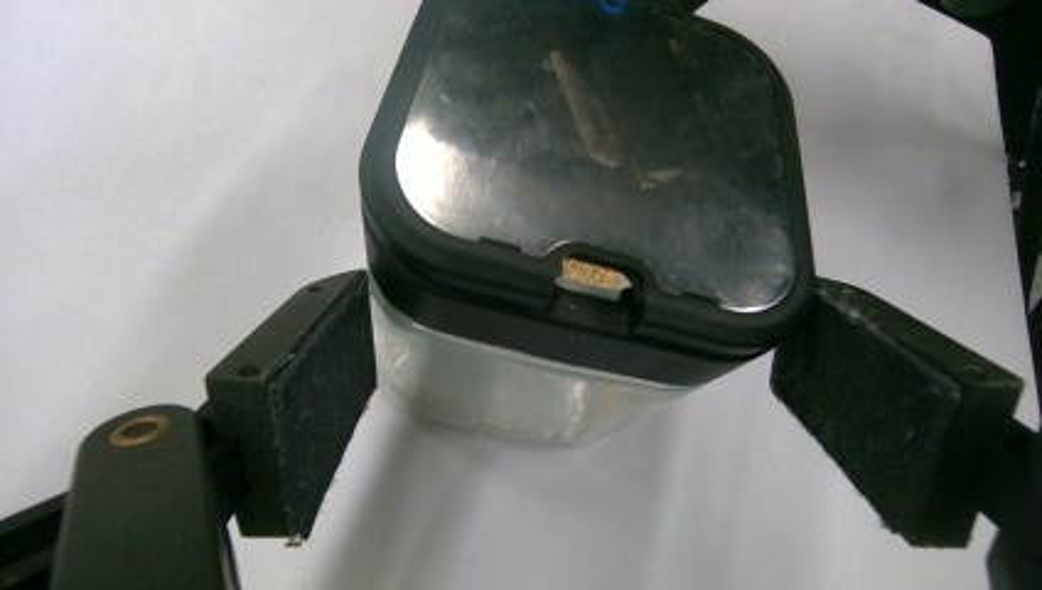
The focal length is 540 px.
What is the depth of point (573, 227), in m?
0.086
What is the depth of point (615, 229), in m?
0.088
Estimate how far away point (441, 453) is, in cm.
14.7
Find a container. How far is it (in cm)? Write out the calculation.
Pixel: (583, 207)
Endpoints: (364, 221), (804, 221)
Size in the image = 804 − 364 = 440 px
Actual size ≈ 7.0 cm
Depth = focal length × actual size ÷ size in the image = 540 × 7.0 ÷ 440 = 8.6 cm
